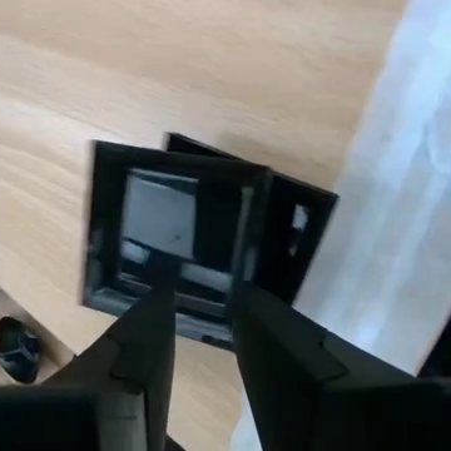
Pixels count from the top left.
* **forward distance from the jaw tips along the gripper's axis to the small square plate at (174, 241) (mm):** 24
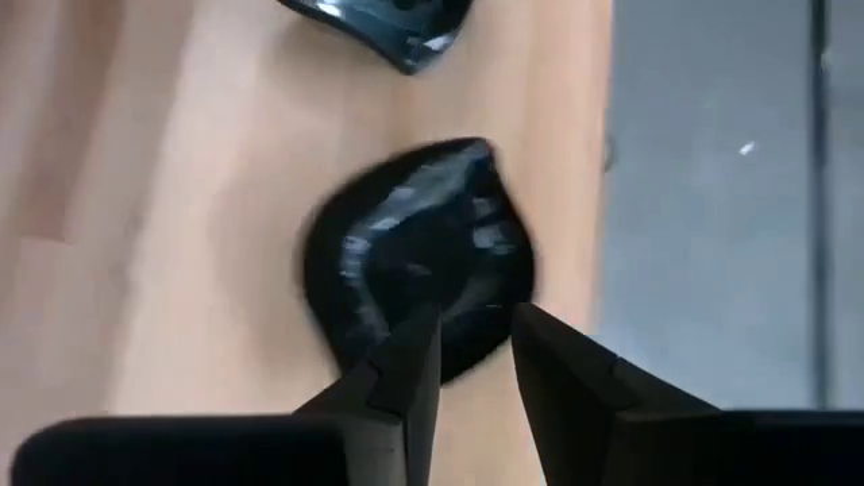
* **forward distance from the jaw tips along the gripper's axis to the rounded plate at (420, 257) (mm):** 60
